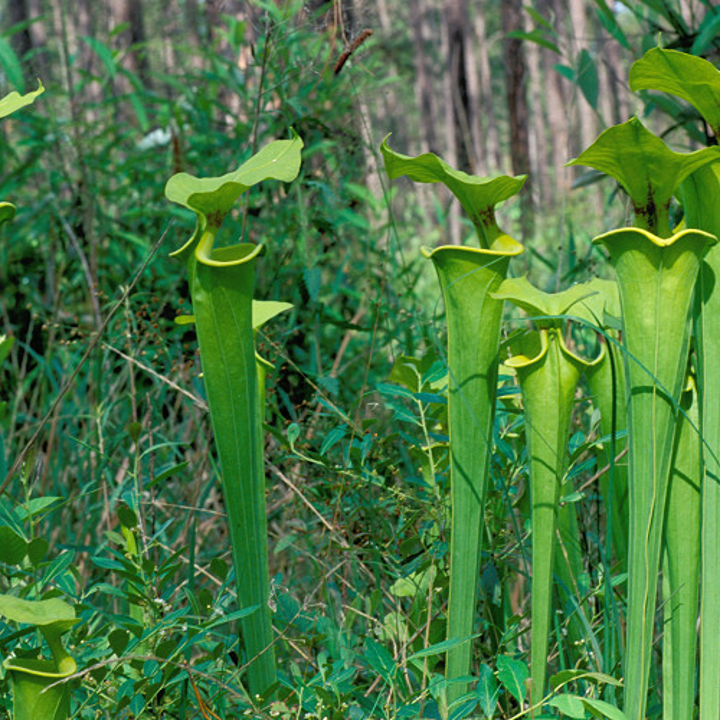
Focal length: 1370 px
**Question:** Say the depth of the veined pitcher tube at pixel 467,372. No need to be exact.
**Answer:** 1.5m.

